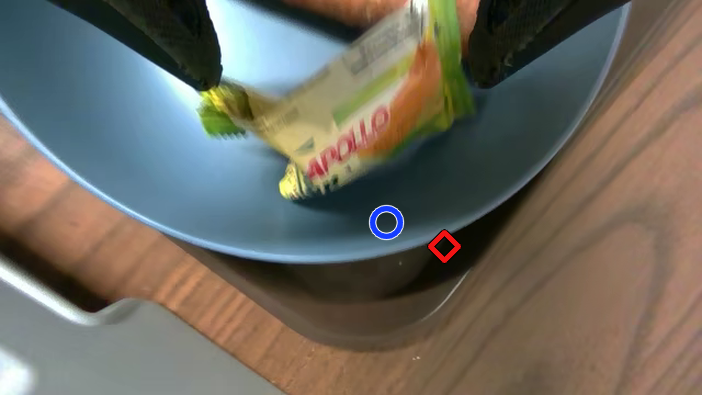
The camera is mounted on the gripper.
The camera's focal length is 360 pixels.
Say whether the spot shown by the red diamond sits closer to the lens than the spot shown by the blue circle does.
Nope

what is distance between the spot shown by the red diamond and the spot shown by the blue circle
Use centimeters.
5.3

